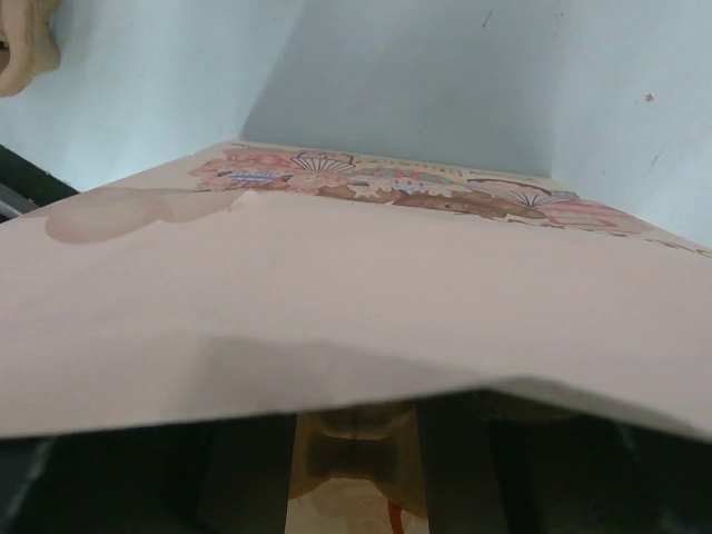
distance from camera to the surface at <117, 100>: 29.9 centimeters.
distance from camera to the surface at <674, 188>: 26.0 centimeters.
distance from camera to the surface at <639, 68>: 24.6 centimeters.
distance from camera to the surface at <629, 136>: 25.6 centimeters.
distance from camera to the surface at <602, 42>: 24.5 centimeters.
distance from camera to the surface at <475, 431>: 6.0 centimeters.
